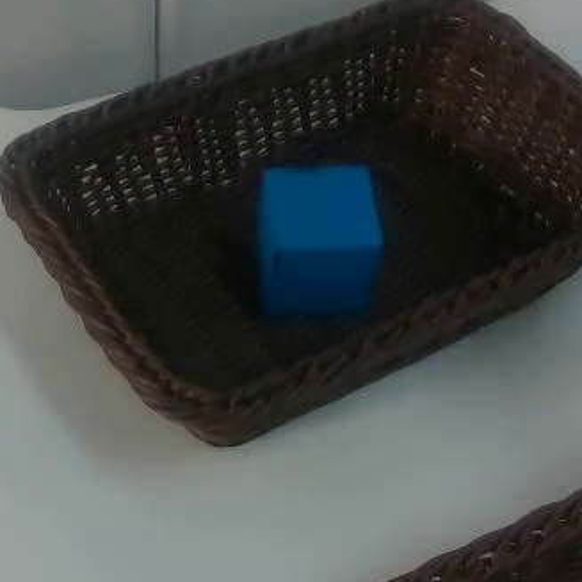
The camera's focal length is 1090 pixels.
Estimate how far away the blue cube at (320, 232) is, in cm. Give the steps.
True size ~ 6.9 cm
Endpoints: (320, 168), (320, 315)
Size in the image = 315 - 168 = 147 px
Depth = focal length * true size / size in the image = 1090 * 6.9 / 147 = 51.2 cm
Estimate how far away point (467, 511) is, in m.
0.493
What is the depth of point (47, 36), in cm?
63.5
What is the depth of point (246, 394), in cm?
43.7
